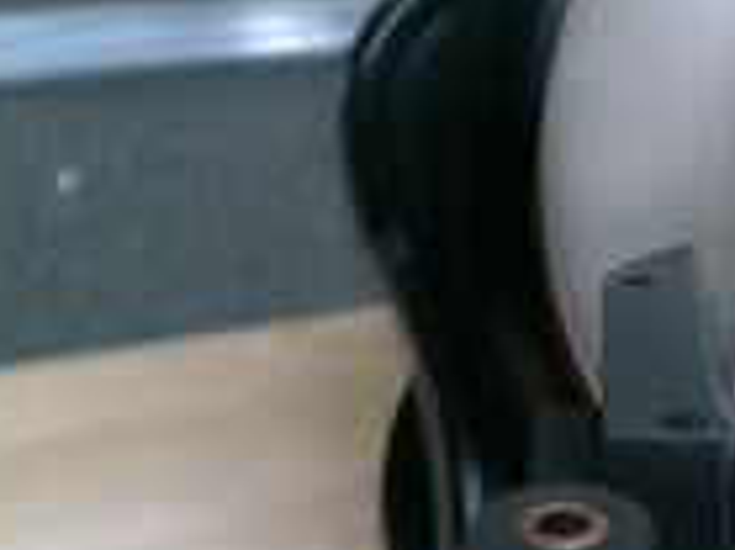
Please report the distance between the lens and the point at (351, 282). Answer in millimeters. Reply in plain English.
About 1311 mm from the camera.
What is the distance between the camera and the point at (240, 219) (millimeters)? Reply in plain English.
About 1337 mm from the camera.
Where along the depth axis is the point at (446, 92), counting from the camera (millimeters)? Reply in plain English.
It's 373 mm away.
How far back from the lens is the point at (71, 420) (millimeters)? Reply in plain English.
Looks like 533 mm.
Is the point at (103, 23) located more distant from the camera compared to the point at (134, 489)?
yes
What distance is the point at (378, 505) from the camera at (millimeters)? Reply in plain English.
Roughly 526 mm from the viewpoint.
